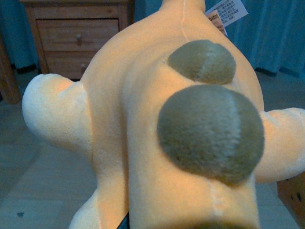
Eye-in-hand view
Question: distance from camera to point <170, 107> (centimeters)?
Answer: 6.4 cm

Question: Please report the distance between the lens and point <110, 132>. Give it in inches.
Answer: 4.4 in

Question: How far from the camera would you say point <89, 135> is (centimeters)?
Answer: 11.9 cm

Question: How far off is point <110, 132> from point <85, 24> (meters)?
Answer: 1.202 m

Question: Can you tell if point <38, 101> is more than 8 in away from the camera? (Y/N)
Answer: N

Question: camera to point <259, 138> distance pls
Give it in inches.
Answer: 2.4 in

